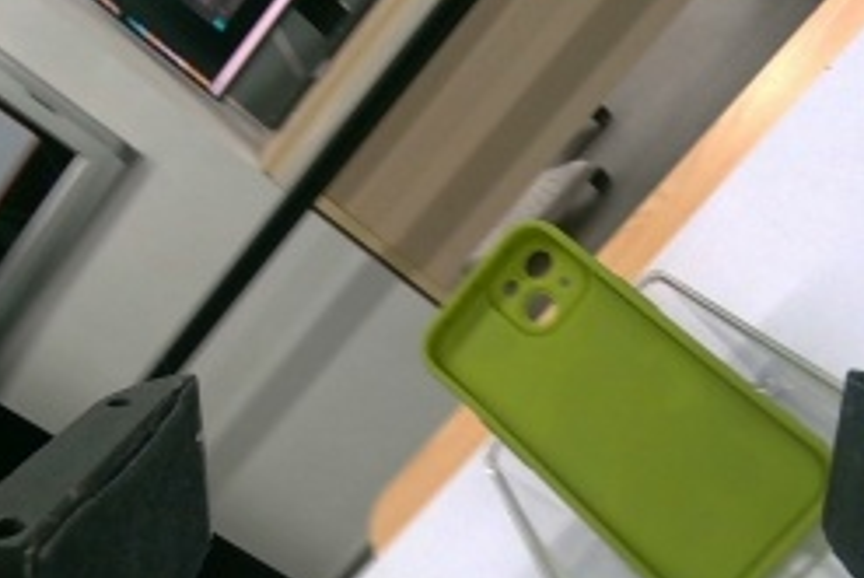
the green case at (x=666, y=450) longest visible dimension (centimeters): 15.2
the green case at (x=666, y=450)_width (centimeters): 7.3
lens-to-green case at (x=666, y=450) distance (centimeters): 27.4
